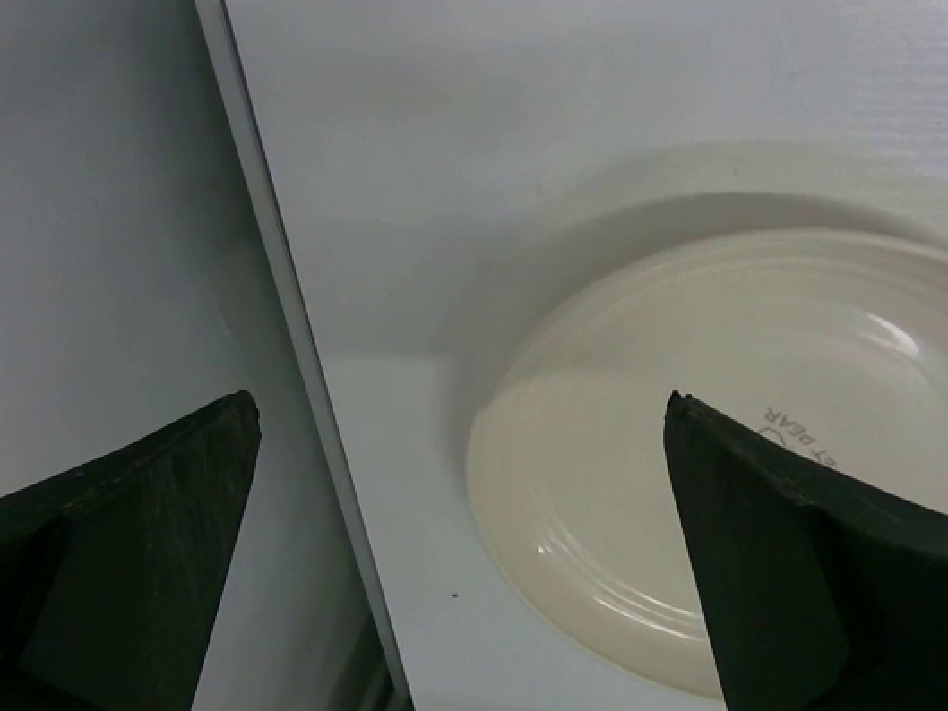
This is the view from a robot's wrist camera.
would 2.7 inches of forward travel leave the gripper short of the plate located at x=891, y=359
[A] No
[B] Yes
A
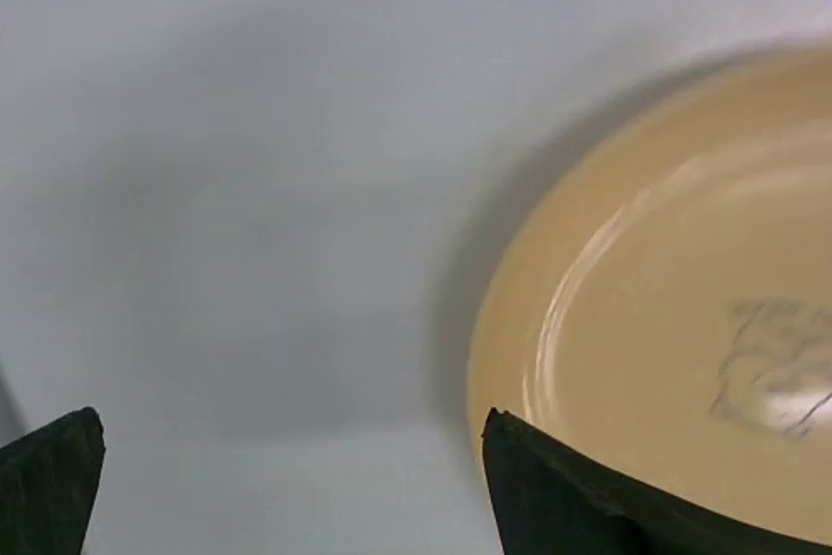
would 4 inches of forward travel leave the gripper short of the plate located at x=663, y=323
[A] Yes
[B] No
B
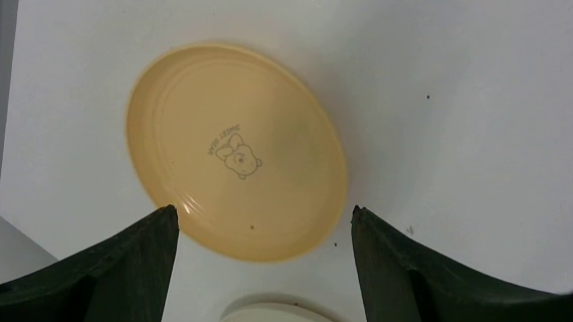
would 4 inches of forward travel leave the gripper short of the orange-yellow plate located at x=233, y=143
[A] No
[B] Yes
B
